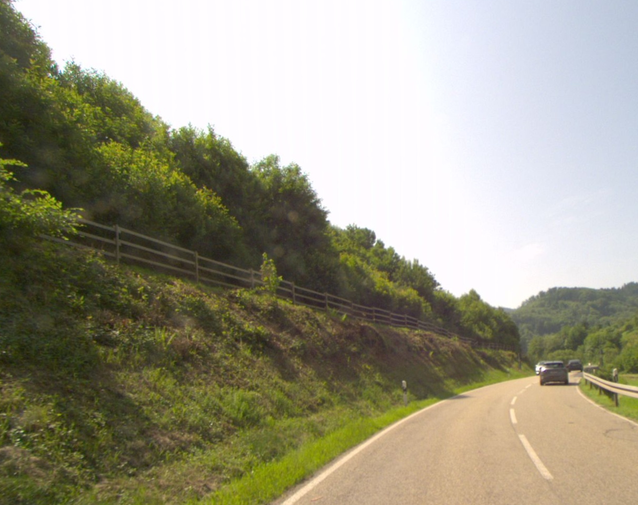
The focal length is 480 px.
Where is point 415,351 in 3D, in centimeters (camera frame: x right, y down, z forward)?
(573, 567, 2724)

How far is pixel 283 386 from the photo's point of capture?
478 inches

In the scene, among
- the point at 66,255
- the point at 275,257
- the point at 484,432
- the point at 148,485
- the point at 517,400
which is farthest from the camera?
the point at 275,257

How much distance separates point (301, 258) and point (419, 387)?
389 inches

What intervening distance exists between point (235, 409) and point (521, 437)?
6154mm

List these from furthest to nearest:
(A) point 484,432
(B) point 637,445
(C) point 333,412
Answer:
(C) point 333,412 → (A) point 484,432 → (B) point 637,445

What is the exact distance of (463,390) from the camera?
2567 centimetres

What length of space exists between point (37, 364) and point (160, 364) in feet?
8.03

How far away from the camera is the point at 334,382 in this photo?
15.3 metres

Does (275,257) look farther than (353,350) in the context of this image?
Yes

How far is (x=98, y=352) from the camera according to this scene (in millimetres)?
8835

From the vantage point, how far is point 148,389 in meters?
8.36

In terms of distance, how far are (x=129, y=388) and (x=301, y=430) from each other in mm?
3575

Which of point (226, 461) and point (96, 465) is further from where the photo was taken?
point (226, 461)

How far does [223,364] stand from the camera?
11.3 metres

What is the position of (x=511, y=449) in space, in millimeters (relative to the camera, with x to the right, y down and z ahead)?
(3694, 3708, 8165)

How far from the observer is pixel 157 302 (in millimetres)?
12340

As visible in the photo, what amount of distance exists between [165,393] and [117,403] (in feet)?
3.86

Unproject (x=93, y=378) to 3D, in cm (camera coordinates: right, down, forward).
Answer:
(-325, 193, 775)

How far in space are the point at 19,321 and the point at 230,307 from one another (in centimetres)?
792

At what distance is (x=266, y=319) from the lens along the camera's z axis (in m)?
16.7

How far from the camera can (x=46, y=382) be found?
7.09 metres

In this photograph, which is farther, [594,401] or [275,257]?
[275,257]
